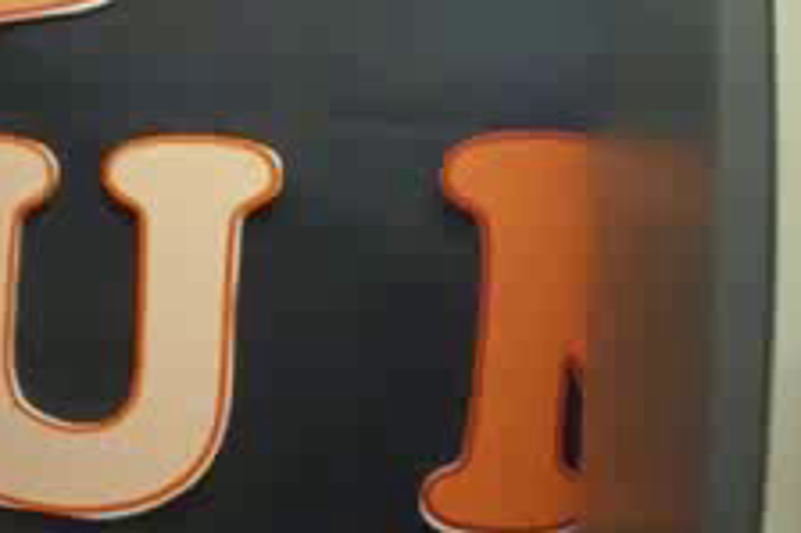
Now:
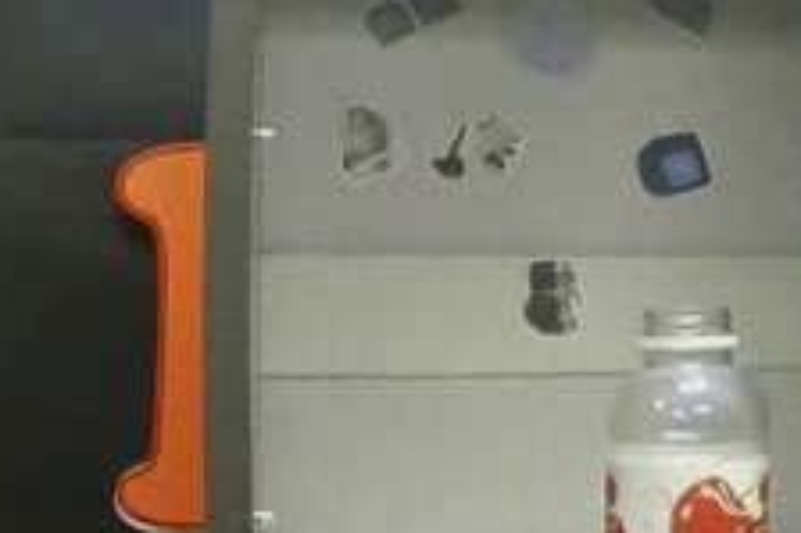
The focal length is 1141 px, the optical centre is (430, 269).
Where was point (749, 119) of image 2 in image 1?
out of view
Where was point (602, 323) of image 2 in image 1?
out of view
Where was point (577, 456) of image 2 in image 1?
out of view
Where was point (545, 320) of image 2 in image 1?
out of view
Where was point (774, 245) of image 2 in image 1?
out of view
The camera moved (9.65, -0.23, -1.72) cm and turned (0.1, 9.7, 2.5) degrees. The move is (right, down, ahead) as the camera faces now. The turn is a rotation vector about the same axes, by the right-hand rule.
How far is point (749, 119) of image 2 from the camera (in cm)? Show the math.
Same point in image 1: out of view, so can't triangulate
Depth by eye ≈ 71.7 cm
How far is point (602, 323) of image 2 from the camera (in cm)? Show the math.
Same point in image 1: out of view, so can't triangulate
Depth by eye ≈ 68.4 cm
